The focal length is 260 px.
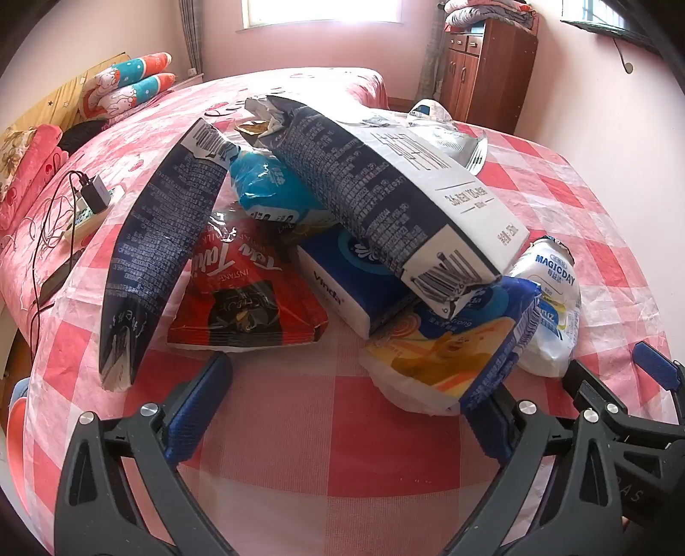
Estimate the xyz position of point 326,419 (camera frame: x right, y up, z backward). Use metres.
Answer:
(-0.005, -0.059, -0.100)

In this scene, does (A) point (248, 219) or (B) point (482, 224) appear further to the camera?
(A) point (248, 219)

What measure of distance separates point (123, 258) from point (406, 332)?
11.9 centimetres

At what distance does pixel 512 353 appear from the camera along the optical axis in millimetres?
79

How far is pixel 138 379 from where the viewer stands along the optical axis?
4.13 inches

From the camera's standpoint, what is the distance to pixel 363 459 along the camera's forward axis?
3.51 inches

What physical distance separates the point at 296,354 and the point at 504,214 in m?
0.109

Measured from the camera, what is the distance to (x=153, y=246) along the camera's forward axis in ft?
0.284

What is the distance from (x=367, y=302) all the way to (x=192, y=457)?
108mm

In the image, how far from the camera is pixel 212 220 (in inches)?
4.53

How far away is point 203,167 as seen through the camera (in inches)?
4.17

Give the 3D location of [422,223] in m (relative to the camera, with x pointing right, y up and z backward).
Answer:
(0.024, 0.016, -0.070)

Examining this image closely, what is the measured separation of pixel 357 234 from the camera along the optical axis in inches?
3.33

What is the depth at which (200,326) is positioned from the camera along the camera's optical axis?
0.361 feet

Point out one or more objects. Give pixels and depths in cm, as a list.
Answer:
- blue Vinda tissue pack [347, 278]: 11.1 cm
- dark curved wrapper [154, 257]: 8.5 cm
- red-and-white checked table [326, 432]: 9.7 cm
- white MAGICDAY pouch [552, 308]: 11.1 cm
- red instant-milk-tea pouch [253, 300]: 11.1 cm
- flattened milk carton [385, 193]: 7.6 cm

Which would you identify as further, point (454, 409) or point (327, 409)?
point (327, 409)

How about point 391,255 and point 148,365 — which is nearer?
point 391,255

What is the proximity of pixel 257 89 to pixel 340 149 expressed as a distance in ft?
3.532
